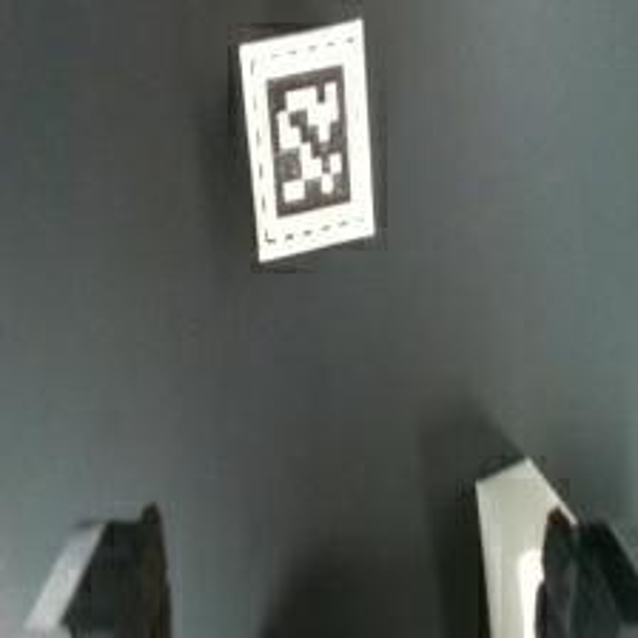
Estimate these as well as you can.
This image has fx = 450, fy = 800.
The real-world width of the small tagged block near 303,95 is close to 3.0 centimeters.
